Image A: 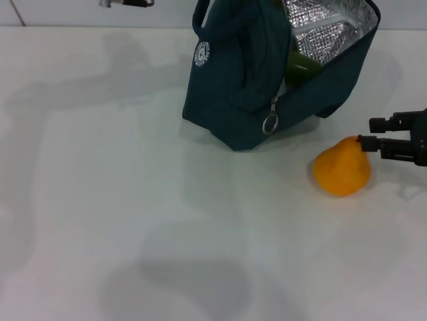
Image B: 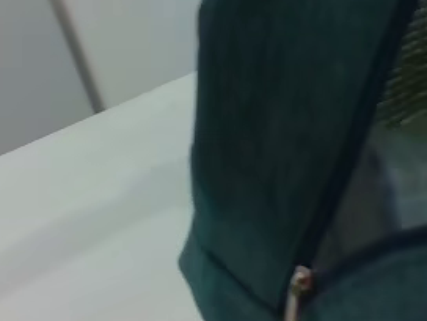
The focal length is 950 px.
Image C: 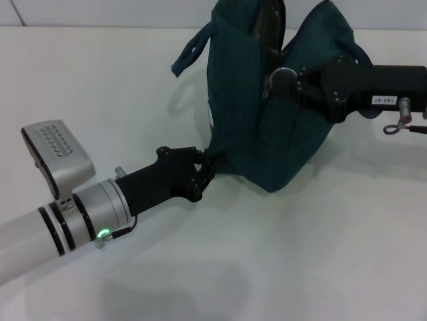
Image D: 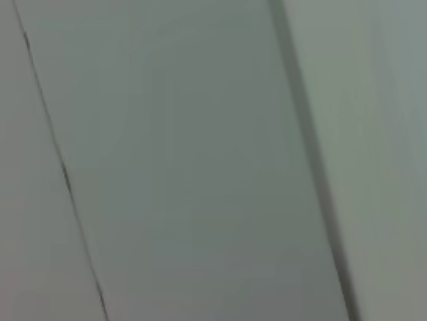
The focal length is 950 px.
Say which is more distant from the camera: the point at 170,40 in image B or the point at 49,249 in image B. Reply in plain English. The point at 170,40 in image B is deeper.
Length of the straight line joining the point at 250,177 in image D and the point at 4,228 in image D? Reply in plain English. Around 40.0 centimeters.
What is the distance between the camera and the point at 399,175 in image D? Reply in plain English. About 106.2 centimeters from the camera.
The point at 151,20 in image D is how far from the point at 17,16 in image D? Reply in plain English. 20.5 centimeters
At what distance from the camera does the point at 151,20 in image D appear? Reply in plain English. The depth is 151.0 centimeters.
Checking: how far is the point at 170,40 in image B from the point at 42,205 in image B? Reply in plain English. Roughly 45.4 centimeters.
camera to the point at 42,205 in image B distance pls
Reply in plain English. Looks like 71.9 centimeters.
